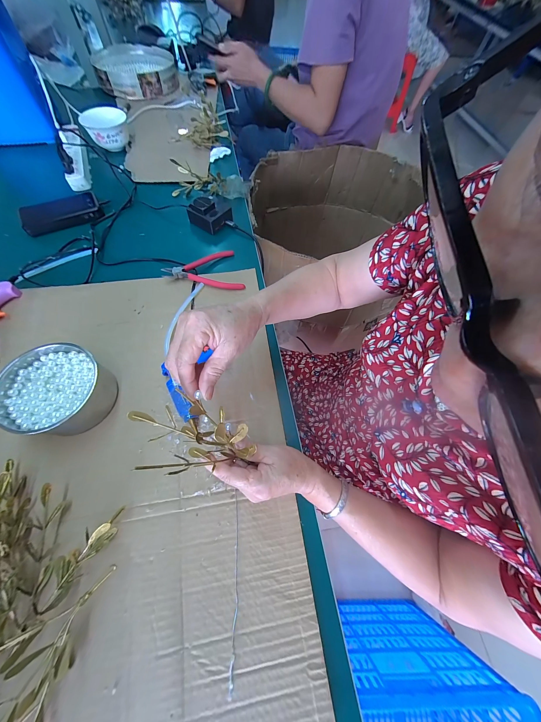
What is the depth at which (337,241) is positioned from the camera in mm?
1066

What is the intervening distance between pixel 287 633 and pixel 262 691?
5.0 centimetres

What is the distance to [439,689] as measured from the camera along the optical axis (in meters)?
0.534

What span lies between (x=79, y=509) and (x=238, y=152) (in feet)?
5.109

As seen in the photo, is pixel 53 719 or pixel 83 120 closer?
pixel 53 719

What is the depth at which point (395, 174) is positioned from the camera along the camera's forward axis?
77.7 centimetres

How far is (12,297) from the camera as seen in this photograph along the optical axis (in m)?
0.420

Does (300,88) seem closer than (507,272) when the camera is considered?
No

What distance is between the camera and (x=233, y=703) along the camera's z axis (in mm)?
231

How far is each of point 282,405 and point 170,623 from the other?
0.278 m

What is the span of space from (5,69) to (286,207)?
81.9cm

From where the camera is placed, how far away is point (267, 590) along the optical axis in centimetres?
27.1

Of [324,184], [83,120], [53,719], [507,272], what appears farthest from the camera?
[324,184]

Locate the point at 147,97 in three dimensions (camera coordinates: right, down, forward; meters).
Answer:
(-0.462, -0.993, 0.865)

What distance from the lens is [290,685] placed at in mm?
241

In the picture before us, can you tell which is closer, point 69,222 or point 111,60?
point 69,222

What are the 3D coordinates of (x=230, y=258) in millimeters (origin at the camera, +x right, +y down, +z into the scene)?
(-87, -226, 507)

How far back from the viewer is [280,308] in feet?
0.945

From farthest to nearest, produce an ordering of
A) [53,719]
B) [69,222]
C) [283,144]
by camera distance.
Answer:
[283,144]
[69,222]
[53,719]

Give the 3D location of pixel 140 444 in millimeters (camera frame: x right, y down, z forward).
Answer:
(-188, 120, 332)

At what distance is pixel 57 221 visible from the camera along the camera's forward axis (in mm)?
530

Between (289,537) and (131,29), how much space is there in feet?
9.502

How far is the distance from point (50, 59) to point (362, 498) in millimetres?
2039
